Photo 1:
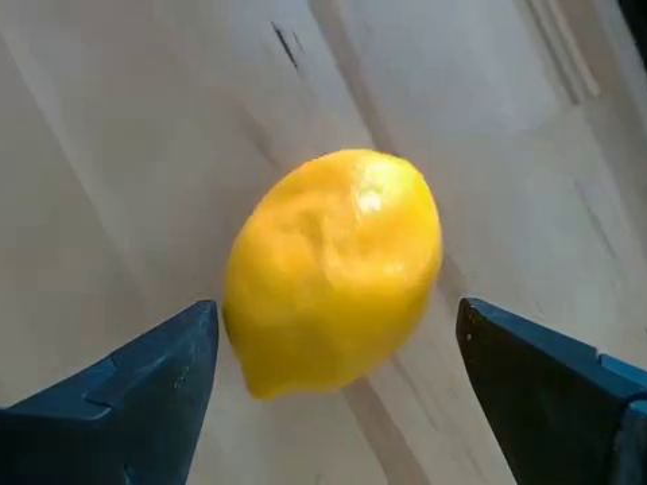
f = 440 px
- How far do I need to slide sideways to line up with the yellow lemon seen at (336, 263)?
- left: 0.4cm
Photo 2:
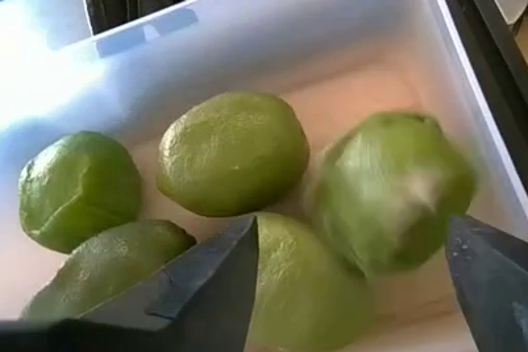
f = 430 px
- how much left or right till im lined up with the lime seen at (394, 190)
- right: 1.1cm
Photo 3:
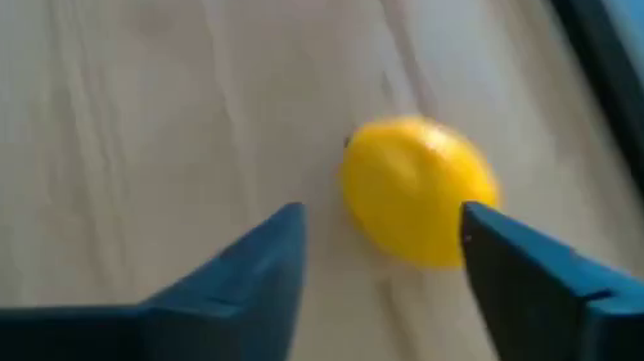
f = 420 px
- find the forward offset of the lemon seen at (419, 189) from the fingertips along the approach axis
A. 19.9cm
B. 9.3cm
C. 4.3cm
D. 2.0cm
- C.
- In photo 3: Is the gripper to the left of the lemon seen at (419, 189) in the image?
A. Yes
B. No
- A.
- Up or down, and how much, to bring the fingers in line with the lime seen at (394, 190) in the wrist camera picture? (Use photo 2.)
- up: 0.4cm
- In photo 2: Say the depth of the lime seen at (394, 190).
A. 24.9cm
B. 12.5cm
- B.
